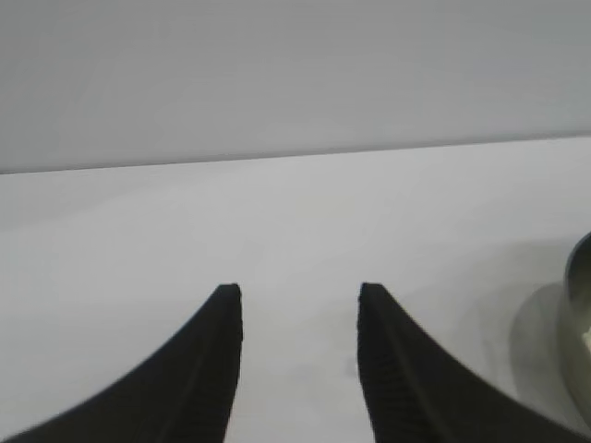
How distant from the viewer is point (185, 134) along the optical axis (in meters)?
0.564

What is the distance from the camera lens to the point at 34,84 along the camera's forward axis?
502mm

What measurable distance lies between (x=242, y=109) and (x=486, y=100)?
29.8 centimetres

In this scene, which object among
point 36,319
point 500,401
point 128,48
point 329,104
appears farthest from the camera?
point 329,104

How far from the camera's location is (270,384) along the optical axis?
386 mm

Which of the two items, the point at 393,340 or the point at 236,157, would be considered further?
the point at 236,157

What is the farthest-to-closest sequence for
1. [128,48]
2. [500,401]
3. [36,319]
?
[128,48], [36,319], [500,401]

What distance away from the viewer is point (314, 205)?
54.3cm

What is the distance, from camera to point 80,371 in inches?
15.36

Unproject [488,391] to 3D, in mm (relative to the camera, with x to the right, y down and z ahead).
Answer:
(29, 28, 75)

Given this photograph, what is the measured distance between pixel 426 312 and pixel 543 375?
0.104m

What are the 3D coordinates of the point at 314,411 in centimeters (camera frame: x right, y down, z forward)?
(1.0, 15.7, 37.1)

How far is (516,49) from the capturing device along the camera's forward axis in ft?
1.795

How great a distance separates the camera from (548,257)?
49.4 centimetres

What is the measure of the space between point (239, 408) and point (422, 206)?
0.302m

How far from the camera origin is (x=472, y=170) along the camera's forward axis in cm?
60.1

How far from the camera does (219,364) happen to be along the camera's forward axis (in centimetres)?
9.4

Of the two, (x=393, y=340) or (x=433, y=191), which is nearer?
(x=393, y=340)

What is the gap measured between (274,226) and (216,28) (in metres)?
0.212

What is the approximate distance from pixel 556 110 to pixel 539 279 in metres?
0.258

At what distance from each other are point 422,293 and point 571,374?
0.149 meters

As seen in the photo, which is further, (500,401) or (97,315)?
(97,315)

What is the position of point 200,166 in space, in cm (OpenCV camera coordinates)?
(-12.4, -5.3, 58.8)
